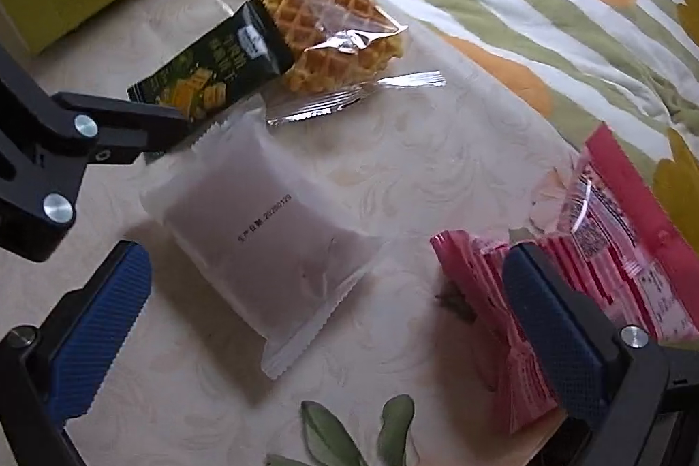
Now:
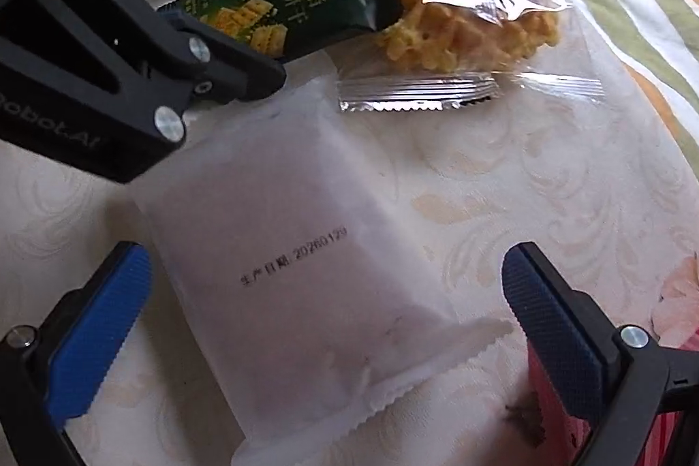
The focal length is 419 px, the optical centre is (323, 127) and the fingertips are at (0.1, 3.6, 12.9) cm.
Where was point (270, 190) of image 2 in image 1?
[241, 178]
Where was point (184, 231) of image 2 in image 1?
[192, 217]
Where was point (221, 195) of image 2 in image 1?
[211, 189]
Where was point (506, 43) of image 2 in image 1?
[365, 63]
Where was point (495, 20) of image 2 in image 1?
[353, 51]
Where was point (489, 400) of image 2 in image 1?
[420, 293]
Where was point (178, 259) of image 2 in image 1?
[192, 239]
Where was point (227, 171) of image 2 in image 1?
[212, 174]
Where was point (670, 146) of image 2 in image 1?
[513, 101]
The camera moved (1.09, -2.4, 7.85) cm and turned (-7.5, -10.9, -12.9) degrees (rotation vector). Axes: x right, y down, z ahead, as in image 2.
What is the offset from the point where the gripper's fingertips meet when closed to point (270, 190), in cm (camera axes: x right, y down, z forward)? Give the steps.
Match in image 1: (241, 178)
Lens distortion: small
With the camera's turn undone = (241, 178) rotated by (7.5, 10.9, 12.9) degrees = (318, 112)
Shift in y = 112 - 190 = -78 px
Pixels from centre = 112 - 127 = -15 px
Depth = (focal length · move down - pixels from centre · move ahead) / shift = (419 · (-2.4) - (-15) · 7.85) / (-78) = (-1005.6 - (-117.75)) / (-78) = -887.85 / (-78) = 11.4 cm
Right of the camera = (x - centre x) · depth / focal length = (270 - 323) · 11.4 / 419 = -1.4 cm
Down from the camera = (y - centre y) · depth / focal length = (190 - 127) · 11.4 / 419 = 1.7 cm
Offset = (right, down, depth) - fingertips = (-1.4, 1.7, 11.4) - (0.1, 3.6, 12.9) = (-1.5, -1.9, -1.5) cm
Between the fingers? no
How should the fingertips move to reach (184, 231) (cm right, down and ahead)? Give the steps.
Match in image 1: (192, 217)
Lens distortion: small
With the camera's turn undone = (192, 217) rotated by (7.5, 10.9, 12.9) degrees = (267, 138)
Shift in y = 138 - 231 = -93 px
Pixels from centre = 138 - 127 = 11 px
Depth = (focal length · move down - pixels from centre · move ahead) / shift = (419 · (-2.4) - 11 · 7.85) / (-93) = (-1005.6 - 86.35) / (-93) = -1091.95 / (-93) = 11.7 cm
Right of the camera ≈ -4.2 cm
Down from the camera ≈ 3.1 cm
Offset = (right, down, depth) - fingertips = (-4.2, 3.1, 11.7) - (0.1, 3.6, 12.9) = (-4.3, -0.5, -1.2) cm
Between the fingers? maybe
